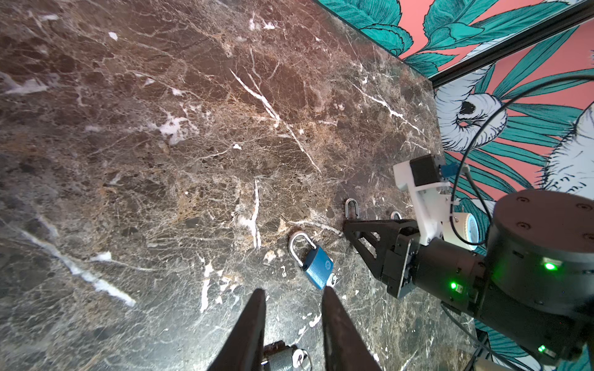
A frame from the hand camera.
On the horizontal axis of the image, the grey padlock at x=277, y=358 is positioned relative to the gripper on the left.
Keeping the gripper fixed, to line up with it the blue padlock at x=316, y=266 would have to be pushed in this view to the left.
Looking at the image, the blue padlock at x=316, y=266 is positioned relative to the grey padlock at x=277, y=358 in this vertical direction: up.
